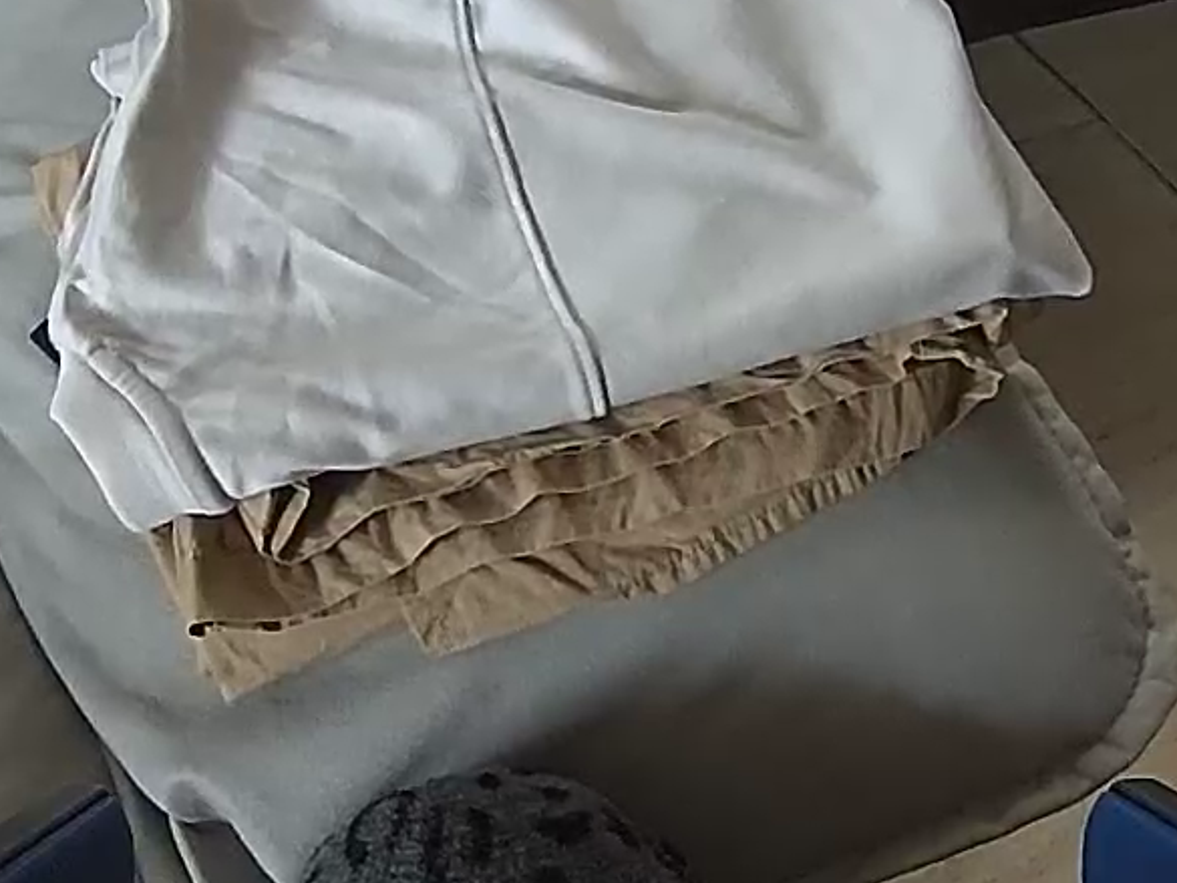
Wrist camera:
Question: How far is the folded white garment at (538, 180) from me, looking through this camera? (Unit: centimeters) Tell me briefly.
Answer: 41.1 centimetres, roughly.

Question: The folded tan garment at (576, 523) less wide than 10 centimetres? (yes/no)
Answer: Yes

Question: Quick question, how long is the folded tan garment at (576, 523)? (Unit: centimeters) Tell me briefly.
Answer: 22.5 centimetres.

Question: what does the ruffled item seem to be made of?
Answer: it looks like it's made of thin, gathered fabric.

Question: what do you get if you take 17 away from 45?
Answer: 45 minus 17 is 28.

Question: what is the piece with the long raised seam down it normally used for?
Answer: wearing as clothing

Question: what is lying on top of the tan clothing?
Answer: a white garment is lying on top of it.

